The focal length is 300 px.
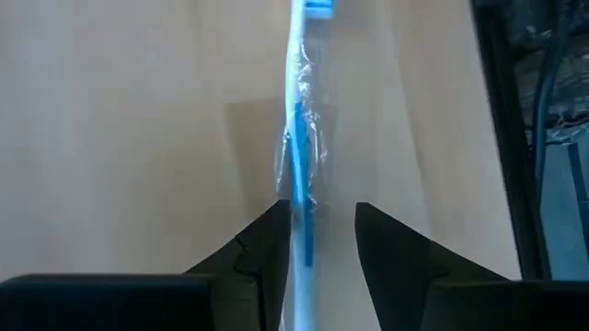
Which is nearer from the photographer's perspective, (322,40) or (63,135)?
(63,135)

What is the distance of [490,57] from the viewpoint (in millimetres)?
158

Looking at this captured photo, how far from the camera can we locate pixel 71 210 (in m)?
0.098

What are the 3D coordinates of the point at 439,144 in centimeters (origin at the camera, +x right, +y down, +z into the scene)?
(7.0, -1.1, 14.6)

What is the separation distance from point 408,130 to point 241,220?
0.087 metres

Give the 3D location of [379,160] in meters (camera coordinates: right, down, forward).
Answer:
(0.038, -0.003, 0.135)

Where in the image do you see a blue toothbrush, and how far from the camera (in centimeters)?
[296, 138], 12.0 centimeters

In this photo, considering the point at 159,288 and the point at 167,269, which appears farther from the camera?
the point at 167,269

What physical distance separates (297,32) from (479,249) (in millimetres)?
139

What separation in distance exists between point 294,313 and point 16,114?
4.73 inches

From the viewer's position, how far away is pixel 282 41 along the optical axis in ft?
0.402

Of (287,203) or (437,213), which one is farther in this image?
(437,213)

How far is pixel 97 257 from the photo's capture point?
0.328 ft

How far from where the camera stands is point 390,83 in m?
0.138

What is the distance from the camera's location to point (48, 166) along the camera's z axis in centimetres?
9.7

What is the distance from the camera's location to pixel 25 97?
0.312ft

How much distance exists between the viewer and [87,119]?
0.100 metres

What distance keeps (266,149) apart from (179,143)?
3.2cm
